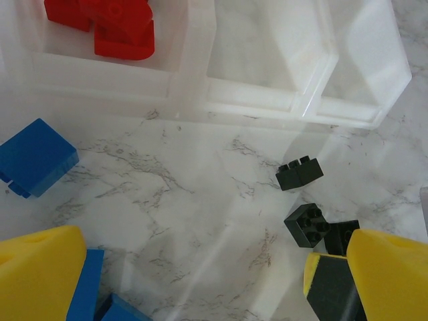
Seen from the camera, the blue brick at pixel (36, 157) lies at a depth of 16cm.
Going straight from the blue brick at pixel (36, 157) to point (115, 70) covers 8cm.
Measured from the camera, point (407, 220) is 34cm away.
